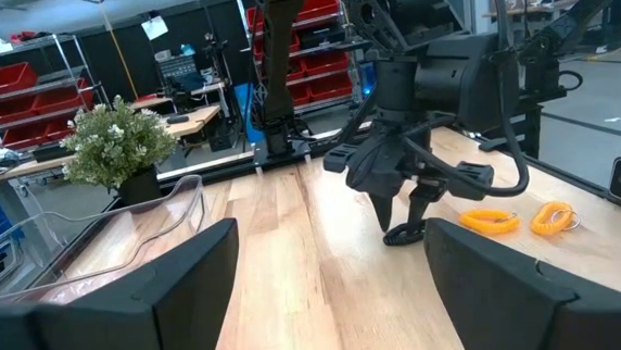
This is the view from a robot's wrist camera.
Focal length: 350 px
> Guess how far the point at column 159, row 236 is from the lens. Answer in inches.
Around 22.5 inches
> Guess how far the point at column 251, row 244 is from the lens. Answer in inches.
Around 19.2 inches
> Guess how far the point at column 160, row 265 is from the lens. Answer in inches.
Around 2.8 inches
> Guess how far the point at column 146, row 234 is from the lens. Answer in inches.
Around 23.3 inches
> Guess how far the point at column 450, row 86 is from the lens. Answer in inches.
Around 11.2 inches
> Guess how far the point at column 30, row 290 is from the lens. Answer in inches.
Around 18.8 inches
